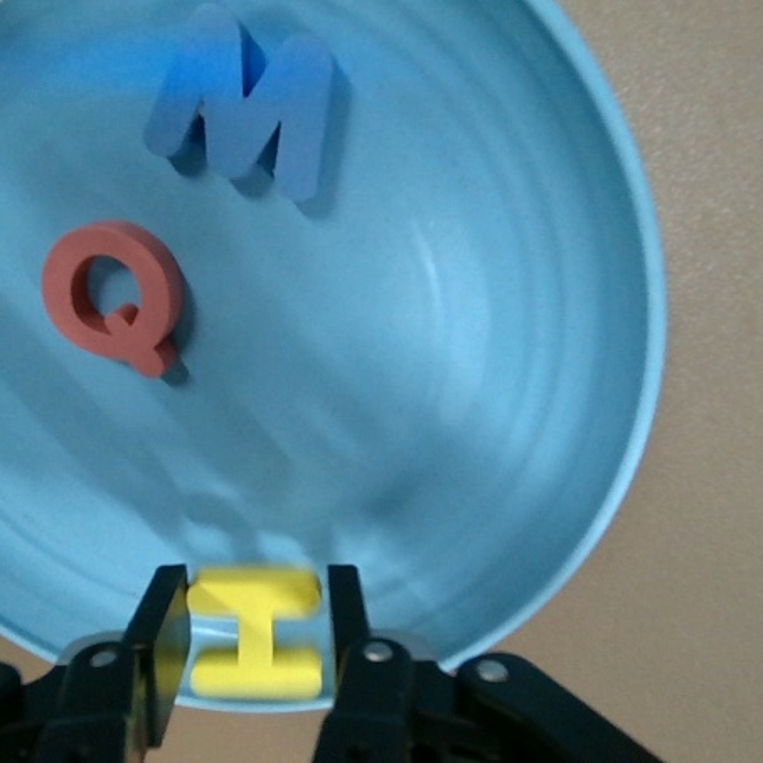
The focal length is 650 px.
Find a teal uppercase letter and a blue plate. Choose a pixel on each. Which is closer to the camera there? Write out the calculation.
Teal uppercase letter: at (287, 105), depth ≈ 12.8 cm
Blue plate: at (415, 384), depth ≈ 15.2 cm
Depths: 12.8 < 15.2
Answer: teal uppercase letter
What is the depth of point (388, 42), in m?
0.123
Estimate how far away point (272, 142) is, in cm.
13.4
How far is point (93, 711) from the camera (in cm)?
9.6
